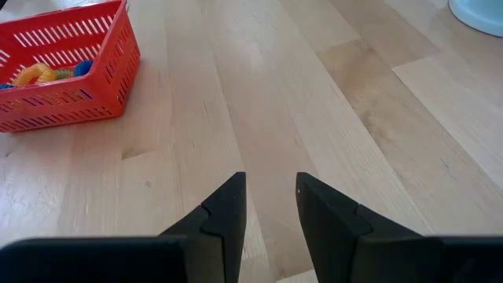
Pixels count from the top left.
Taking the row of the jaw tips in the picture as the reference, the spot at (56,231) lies below it.
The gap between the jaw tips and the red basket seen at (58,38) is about 290 mm.
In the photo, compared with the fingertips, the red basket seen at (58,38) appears higher.
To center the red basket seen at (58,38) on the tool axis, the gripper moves 211 mm left and 62 mm up.
